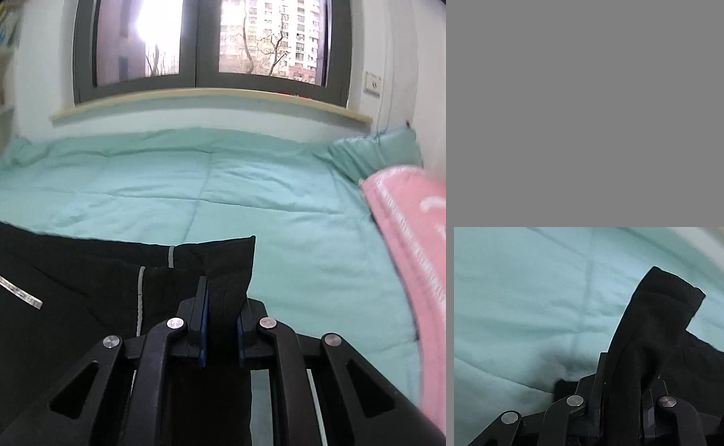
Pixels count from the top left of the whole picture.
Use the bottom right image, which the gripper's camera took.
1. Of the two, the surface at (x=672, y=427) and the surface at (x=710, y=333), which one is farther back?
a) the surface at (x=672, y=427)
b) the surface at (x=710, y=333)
b)
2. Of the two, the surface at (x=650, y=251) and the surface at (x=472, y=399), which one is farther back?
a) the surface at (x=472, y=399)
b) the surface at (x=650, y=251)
b)
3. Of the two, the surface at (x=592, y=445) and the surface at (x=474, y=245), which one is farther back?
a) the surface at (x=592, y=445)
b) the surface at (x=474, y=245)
b)
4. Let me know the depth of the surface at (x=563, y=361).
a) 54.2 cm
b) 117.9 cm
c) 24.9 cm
c)
